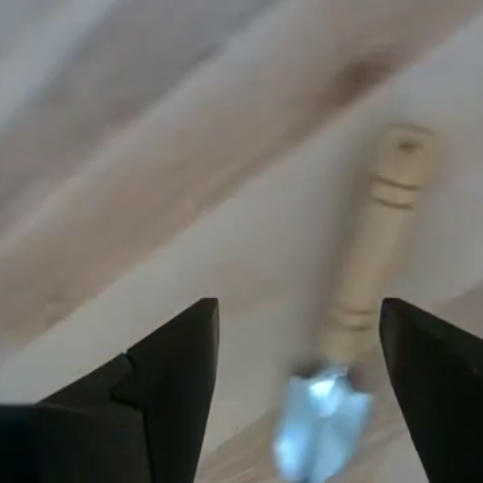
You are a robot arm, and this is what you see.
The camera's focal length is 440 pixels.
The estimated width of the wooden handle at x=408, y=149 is 2.5 centimeters.
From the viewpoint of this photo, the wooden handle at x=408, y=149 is 19.7 centimeters away.
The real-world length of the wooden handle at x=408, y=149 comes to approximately 12.5 centimeters.
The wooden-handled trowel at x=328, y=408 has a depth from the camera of 24.0 centimeters.
